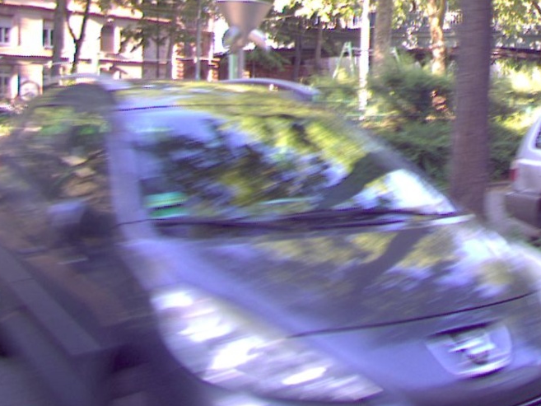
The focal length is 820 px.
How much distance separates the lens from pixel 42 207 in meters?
4.01

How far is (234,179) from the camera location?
15.2 ft

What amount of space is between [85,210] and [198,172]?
1.94 m

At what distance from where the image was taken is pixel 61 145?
4.11 m

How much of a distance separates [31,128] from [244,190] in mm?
1182

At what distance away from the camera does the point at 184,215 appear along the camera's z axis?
426 centimetres

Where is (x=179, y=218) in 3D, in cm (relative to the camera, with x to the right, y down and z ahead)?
(-53, 8, 523)

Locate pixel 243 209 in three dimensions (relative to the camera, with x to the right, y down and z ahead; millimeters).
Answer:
(-132, 27, 4672)

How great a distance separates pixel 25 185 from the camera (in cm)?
439

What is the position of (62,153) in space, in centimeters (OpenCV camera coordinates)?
(-94, -23, 408)

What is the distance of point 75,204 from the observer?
331 centimetres

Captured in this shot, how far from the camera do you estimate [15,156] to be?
4.81 metres

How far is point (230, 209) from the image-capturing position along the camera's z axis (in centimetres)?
464

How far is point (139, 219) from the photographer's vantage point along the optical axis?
4071mm

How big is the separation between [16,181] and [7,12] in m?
49.9
